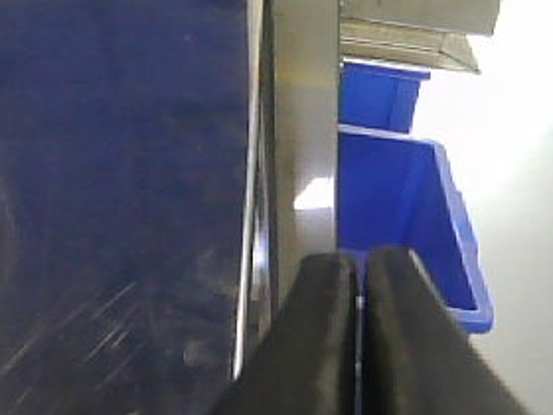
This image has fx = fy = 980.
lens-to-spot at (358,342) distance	10.7 centimetres
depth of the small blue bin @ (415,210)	129.3 centimetres
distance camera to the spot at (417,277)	10.8 centimetres
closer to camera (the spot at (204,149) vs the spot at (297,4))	The spot at (204,149)
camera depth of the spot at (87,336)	34.8 centimetres
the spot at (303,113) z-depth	71.7 centimetres
